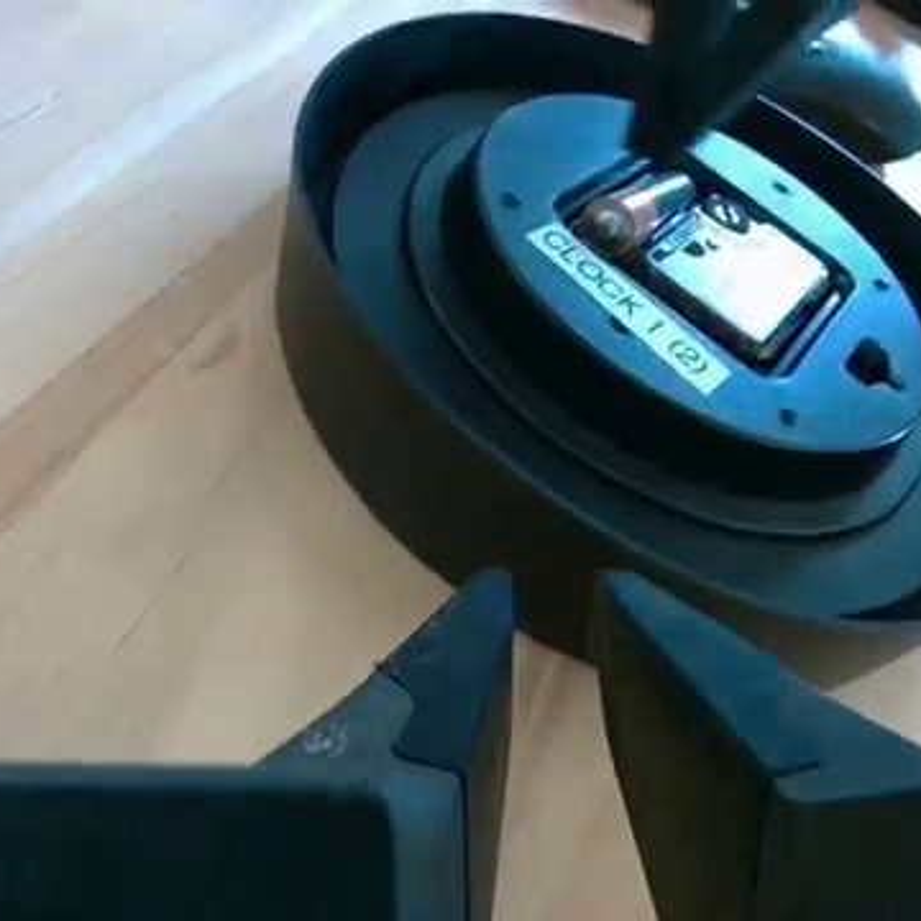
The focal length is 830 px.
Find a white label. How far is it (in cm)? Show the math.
Location: (630, 305)
Edge pixels: (543, 228), (717, 382)
Apparent span = √((717 − 543)² + (382 − 228)²) = 232 px
True span ≈ 4.8 cm
Distance from the camera = focal length × true span / apparent span = 830 × 4.8 / 232 = 17.2 cm
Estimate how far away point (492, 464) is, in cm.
13.4
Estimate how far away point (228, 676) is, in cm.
13.6
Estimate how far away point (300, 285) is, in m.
0.16
